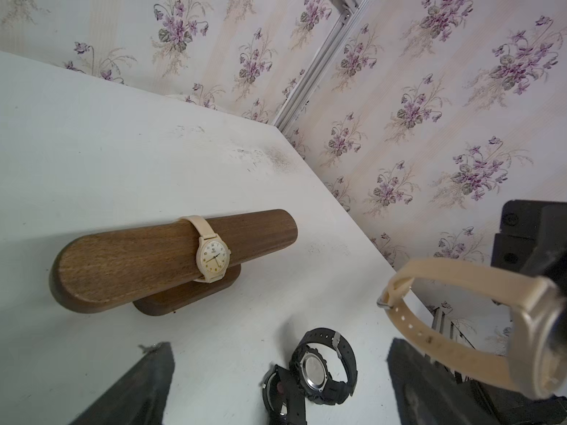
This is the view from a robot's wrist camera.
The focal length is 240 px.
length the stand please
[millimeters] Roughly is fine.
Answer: 232mm.
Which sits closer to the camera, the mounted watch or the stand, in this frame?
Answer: The stand.
